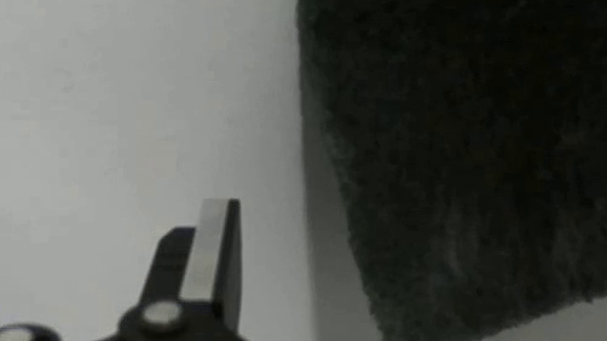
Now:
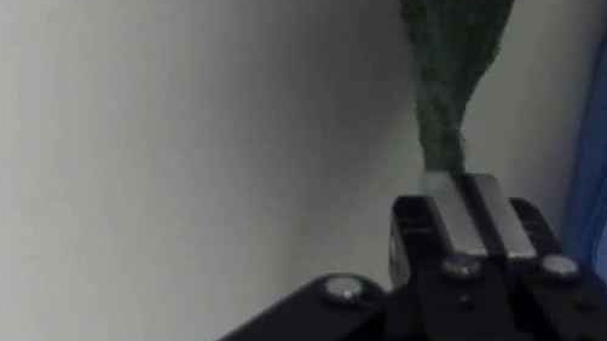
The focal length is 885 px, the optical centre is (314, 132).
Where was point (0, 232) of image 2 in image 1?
out of view
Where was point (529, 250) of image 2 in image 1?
on the gripper
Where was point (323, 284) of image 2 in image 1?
on the gripper
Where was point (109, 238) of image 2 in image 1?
out of view
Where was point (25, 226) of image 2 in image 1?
out of view
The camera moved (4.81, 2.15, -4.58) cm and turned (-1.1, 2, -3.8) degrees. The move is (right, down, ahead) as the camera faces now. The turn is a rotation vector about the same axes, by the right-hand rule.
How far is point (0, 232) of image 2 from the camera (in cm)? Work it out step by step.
Match in image 1: out of view, so can't triangulate
Depth ~ 24.7 cm
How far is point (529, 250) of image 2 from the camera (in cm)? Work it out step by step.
Match in image 1: it moves with the camera, so can't triangulate
Depth ~ 13.9 cm
